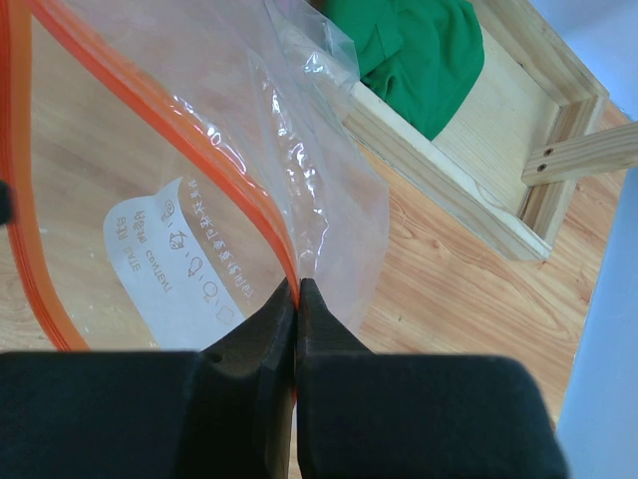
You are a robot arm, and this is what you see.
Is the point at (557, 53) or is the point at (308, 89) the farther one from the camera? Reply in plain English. I'd go with the point at (557, 53).
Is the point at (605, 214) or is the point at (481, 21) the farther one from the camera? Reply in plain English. I'd go with the point at (605, 214).
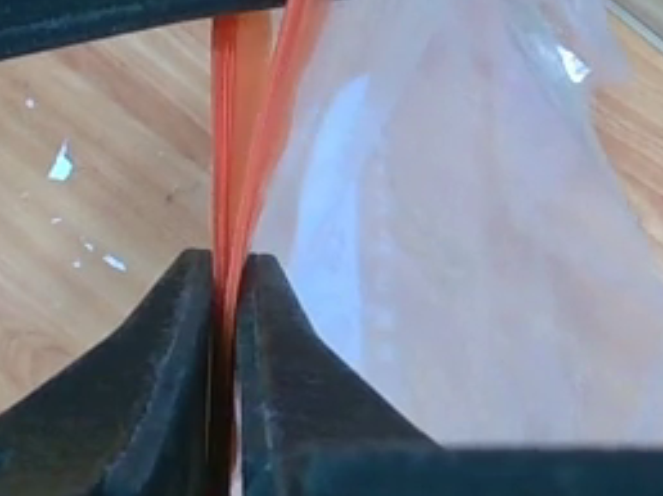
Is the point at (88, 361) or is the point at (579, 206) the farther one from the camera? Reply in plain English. I'd go with the point at (579, 206).
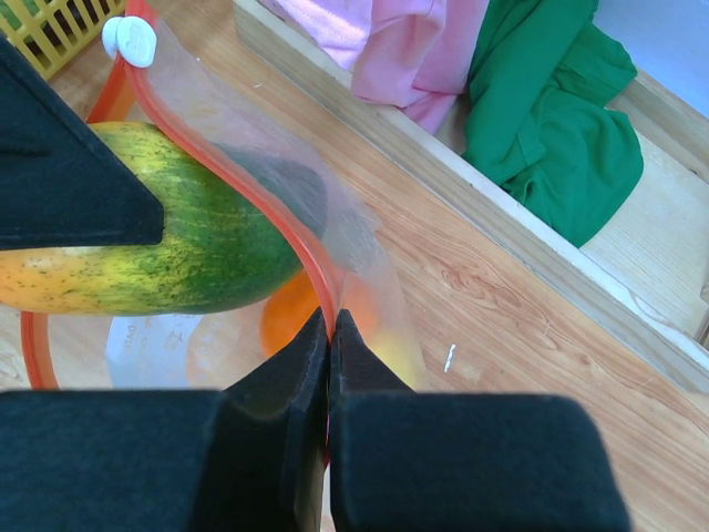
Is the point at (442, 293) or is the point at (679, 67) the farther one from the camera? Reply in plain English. I'd go with the point at (679, 67).
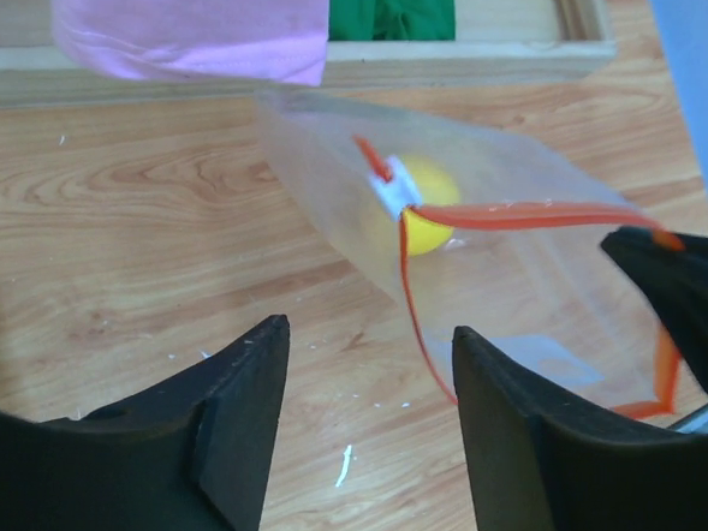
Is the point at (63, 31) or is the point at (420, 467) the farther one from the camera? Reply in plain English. I'd go with the point at (420, 467).
